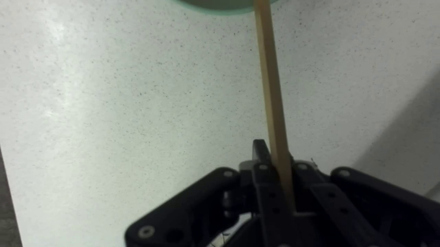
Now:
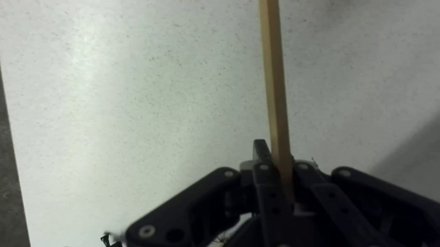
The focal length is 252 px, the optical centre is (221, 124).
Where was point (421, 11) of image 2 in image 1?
[371, 31]
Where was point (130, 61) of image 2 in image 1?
[120, 99]
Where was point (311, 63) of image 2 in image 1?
[285, 83]
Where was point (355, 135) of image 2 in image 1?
[332, 139]
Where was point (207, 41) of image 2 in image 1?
[190, 74]
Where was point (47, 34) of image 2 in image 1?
[39, 84]
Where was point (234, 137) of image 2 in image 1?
[223, 154]
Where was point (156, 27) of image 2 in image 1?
[142, 68]
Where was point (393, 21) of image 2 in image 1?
[349, 41]
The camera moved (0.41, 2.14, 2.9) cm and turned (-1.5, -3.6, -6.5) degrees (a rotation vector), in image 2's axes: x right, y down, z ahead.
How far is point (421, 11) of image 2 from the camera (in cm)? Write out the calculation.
Same point in image 1: (371, 31)
Lens distortion: small
Without the rotation = (371, 31) rotated by (1.5, 3.6, 6.5) degrees = (406, 39)
Parallax in y = 39 - 11 = 28 px
Pixels from centre = 39 - 124 = -85 px
Depth = (focal length · move down - pixels from centre · move ahead) / parallax = (252 · 2.14 - (-85) · 2.9) / 28 = (539.28 - (-246.5)) / 28 = 785.78 / 28 = 28.1 cm
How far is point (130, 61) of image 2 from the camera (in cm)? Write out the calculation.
Same point in image 1: (120, 99)
Lens distortion: small
Without the rotation = (120, 99) rotated by (1.5, 3.6, 6.5) degrees = (141, 83)
Parallax in y = 83 - 61 = 22 px
Pixels from centre = 83 - 124 = -41 px
Depth = (focal length · move down - pixels from centre · move ahead) / parallax = (252 · 2.14 - (-41) · 2.9) / 22 = (539.28 - (-118.9)) / 22 = 658.18 / 22 = 29.9 cm
